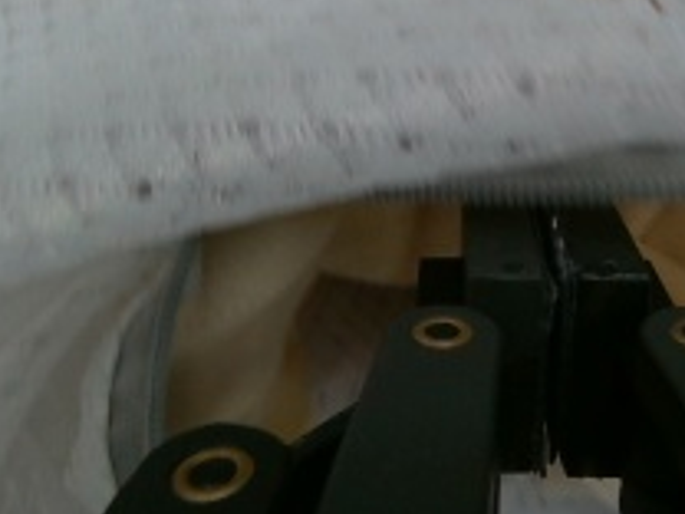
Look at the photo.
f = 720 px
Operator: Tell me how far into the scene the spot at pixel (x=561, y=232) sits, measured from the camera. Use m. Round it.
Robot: 0.09
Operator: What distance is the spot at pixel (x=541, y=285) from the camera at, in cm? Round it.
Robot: 8
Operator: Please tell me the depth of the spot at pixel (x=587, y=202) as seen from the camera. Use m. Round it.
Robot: 0.09
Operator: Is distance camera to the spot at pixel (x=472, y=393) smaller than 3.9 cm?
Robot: no
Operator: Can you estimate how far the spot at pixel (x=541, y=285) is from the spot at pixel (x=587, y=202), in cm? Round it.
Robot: 2
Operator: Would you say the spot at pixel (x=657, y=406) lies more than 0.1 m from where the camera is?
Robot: no
